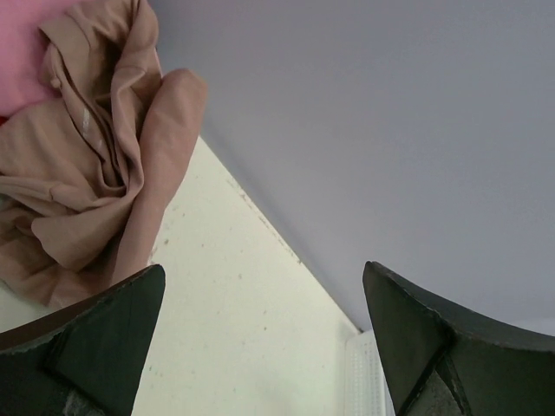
Q: Which of pixel <179, 240> and pixel <509, 294> is the camera farther from?
A: Pixel <509, 294> is the more distant one.
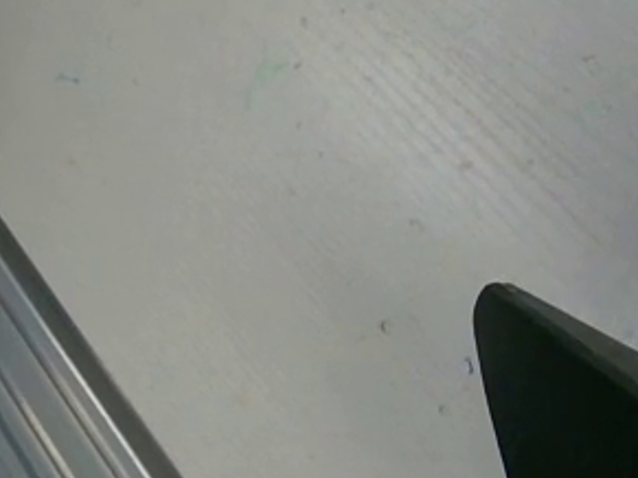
Q: Which of pixel <163, 288> and pixel <610, 343> is the camera farther from?
A: Pixel <163, 288> is the more distant one.
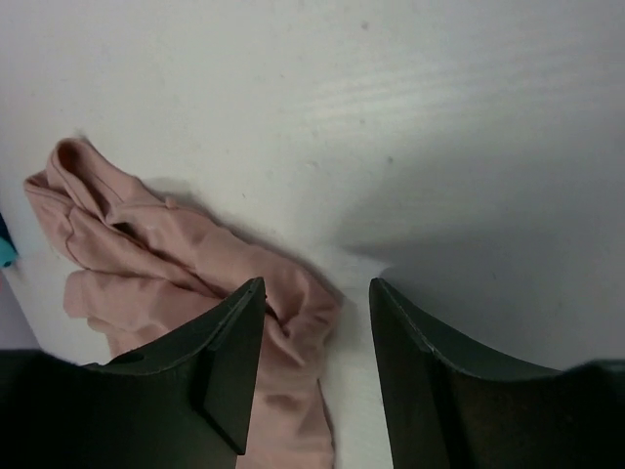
Q: Which of pixel <190, 368> and pixel <404, 429> is the camera farther from?
A: Pixel <404, 429> is the more distant one.
